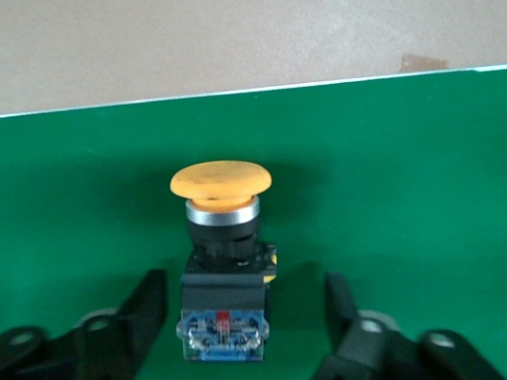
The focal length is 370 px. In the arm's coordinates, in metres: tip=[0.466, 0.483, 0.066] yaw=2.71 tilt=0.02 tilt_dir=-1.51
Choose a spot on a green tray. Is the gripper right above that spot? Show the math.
Green tray: pixel (423, 186)
Spot straight below the gripper: (247, 287)
Offset right in the image ≈ 0.079 m
Offset up in the image ≈ 0.045 m
Image right, in the arm's axes = (cos(yaw), sin(yaw)) = (cos(2.71), sin(2.71)) = (-0.908, 0.418)
Image up, in the arm's axes = (-sin(yaw), cos(yaw)) = (-0.418, -0.908)
Move = offset right · image right + offset up · image up = 0.079 · (-0.908, 0.418) + 0.045 · (-0.418, -0.908) = (-0.091, -0.008) m
Goal = tip + move = (0.466, 0.483) + (-0.091, -0.008) = (0.375, 0.475) m
Distance to move = √((-0.091)² + (-0.008)²) = 0.091 m
Lined up (within 0.02 m)? 0.091 ≥ 0.02, so no
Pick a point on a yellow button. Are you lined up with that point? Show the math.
Yellow button: pixel (224, 186)
Spot straight below the gripper: (247, 287)
Offset right in the image ≈ -0.006 m
Offset up in the image ≈ 0.050 m
Image right, in the arm's axes = (cos(yaw), sin(yaw)) = (cos(2.71), sin(2.71)) = (-0.908, 0.418)
Image up, in the arm's axes = (-sin(yaw), cos(yaw)) = (-0.418, -0.908)
Move = offset right · image right + offset up · image up = -0.006 · (-0.908, 0.418) + 0.050 · (-0.418, -0.908) = (-0.015, -0.048) m
Goal = tip + move = (0.466, 0.483) + (-0.015, -0.048) = (0.451, 0.435) m
Distance to move = √((-0.015)² + (-0.048)²) = 0.050 m
Lined up (within 0.02 m)? 0.050 ≥ 0.02, so no
